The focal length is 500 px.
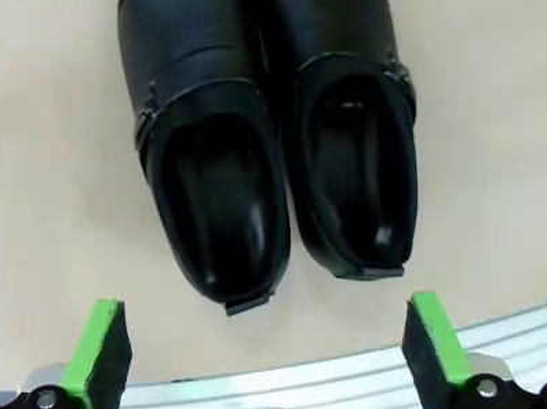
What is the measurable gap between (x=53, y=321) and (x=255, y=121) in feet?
0.769

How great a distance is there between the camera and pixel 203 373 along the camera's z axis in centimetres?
36.7

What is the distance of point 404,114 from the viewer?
0.255 meters

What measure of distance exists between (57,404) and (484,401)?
0.296 ft

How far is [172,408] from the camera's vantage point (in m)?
0.527

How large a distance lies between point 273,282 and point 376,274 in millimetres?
55

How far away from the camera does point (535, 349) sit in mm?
558

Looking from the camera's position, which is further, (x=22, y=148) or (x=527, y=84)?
(x=527, y=84)

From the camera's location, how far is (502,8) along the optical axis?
334 millimetres

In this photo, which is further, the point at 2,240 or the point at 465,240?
the point at 465,240

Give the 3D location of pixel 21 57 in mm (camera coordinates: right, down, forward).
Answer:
(-177, -101, 309)

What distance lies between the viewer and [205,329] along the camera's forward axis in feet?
1.181

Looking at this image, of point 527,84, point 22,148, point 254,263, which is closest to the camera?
point 254,263

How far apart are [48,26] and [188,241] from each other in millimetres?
186

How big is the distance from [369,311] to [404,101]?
0.582ft

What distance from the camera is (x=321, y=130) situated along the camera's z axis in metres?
0.258

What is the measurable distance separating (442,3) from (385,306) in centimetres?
23.0

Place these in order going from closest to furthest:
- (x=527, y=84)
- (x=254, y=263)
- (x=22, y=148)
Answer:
1. (x=254, y=263)
2. (x=22, y=148)
3. (x=527, y=84)

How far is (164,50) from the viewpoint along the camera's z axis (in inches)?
9.96

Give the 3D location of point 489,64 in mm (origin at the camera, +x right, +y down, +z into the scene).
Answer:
(163, -103, 342)

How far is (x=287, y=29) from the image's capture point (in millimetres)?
257

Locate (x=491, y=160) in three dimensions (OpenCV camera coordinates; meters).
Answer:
(0.166, -0.032, 0.356)

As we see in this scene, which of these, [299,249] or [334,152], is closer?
[334,152]
